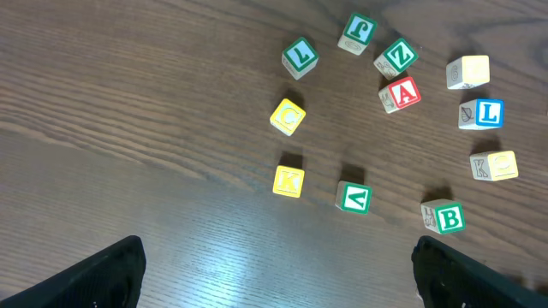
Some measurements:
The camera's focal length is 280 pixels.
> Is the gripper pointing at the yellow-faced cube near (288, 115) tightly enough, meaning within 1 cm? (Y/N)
N
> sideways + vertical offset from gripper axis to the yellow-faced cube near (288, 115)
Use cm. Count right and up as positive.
1.3, -2.4
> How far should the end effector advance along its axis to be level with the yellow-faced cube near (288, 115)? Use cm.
22.1
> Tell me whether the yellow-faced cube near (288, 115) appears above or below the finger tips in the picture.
above
